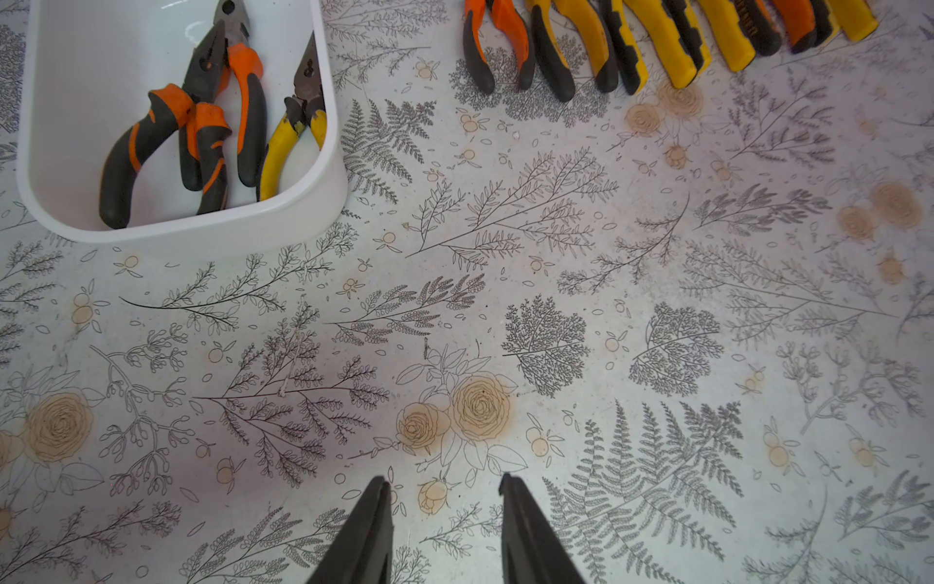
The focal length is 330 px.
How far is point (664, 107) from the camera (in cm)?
25.5
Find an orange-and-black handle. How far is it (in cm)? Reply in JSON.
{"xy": [170, 112], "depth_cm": 20.6}
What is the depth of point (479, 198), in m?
0.233
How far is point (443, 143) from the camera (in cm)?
24.1
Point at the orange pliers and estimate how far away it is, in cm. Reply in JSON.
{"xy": [507, 21], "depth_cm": 25.9}
